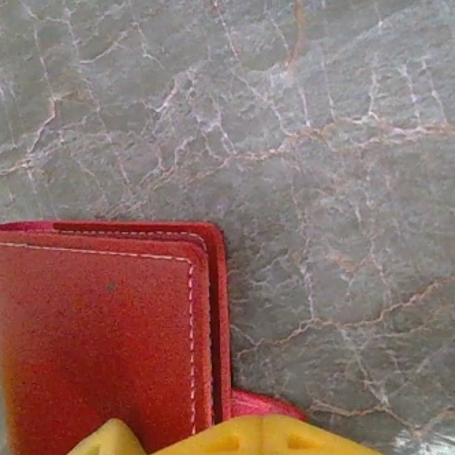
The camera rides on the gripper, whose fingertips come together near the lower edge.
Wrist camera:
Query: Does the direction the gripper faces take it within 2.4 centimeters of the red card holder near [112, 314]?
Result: No.
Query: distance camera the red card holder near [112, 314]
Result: 12.6 centimeters.
